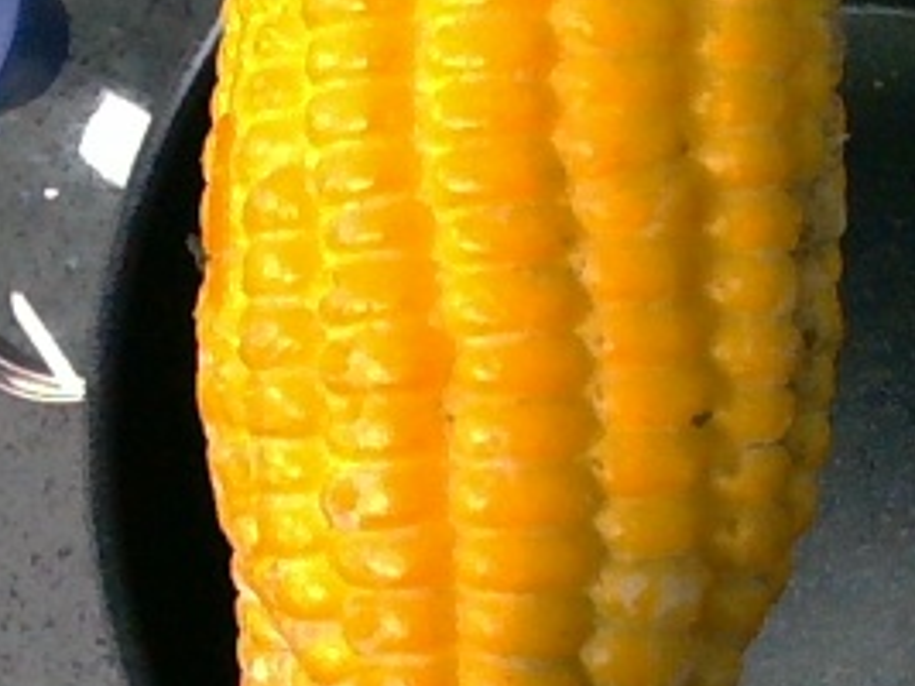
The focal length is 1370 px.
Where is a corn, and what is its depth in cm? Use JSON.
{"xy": [526, 152], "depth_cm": 7.9}
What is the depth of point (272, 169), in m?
0.088
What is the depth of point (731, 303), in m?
0.079
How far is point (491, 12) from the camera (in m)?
0.080
